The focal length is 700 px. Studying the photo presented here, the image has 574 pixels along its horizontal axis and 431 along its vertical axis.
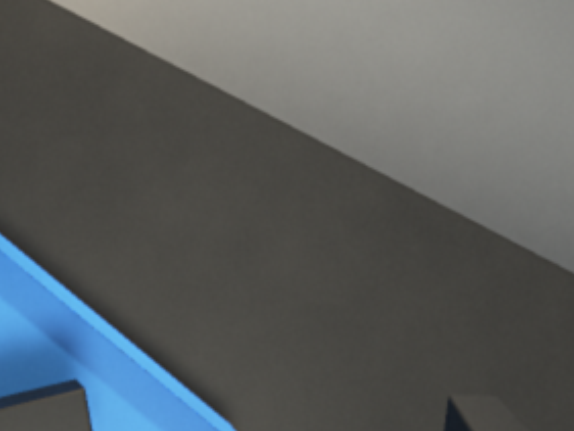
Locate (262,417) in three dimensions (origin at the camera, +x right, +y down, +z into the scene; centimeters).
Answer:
(-1.2, 8.2, 29.8)

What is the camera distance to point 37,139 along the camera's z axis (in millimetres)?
275

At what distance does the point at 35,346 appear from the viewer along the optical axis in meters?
0.263

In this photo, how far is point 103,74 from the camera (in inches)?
11.38

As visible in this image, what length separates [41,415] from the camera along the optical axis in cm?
23.0

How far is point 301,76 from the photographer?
1029 millimetres

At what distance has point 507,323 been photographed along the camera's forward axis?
0.348 metres

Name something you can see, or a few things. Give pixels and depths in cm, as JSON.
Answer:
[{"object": "tray", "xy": [9, 336], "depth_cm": 26.0}]

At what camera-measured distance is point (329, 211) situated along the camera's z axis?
0.322m

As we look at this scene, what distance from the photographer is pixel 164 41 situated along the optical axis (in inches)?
37.59
